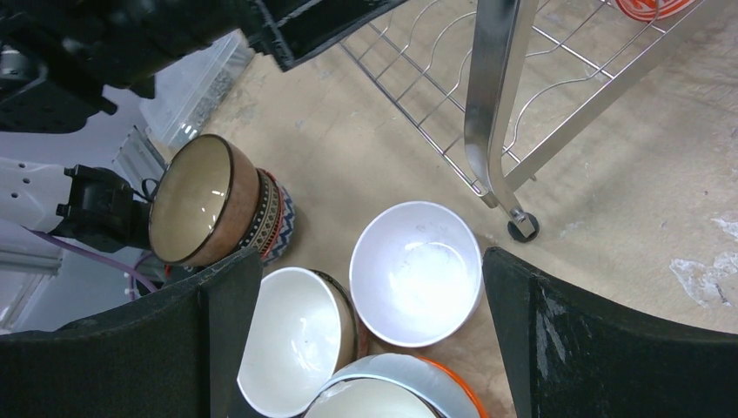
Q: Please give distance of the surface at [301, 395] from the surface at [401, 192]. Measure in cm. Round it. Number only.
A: 20
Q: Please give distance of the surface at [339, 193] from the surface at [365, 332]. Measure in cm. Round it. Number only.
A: 16
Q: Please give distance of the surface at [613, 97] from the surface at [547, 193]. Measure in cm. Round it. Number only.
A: 9
